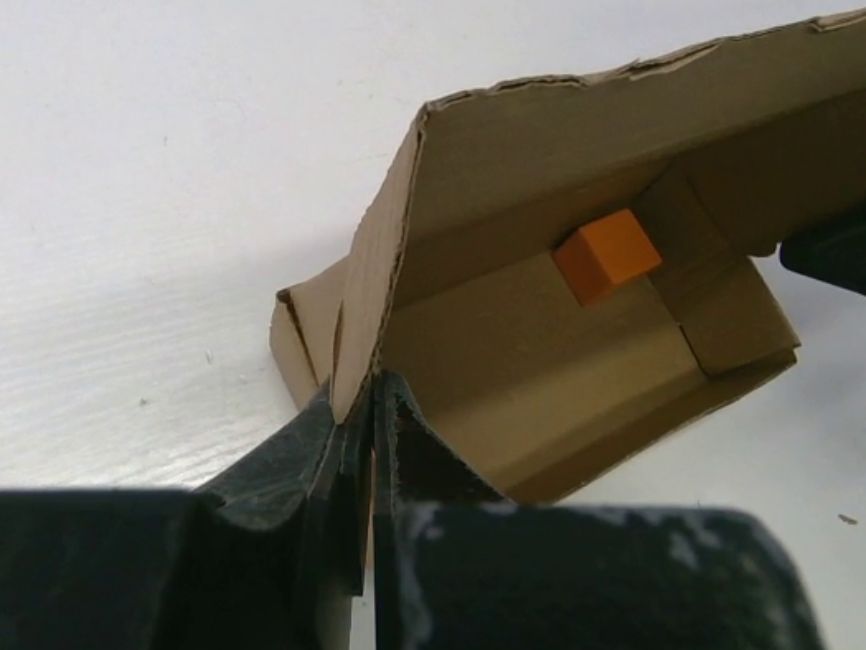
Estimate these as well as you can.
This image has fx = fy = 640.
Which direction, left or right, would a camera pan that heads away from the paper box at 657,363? left
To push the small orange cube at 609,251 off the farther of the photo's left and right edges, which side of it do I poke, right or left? right
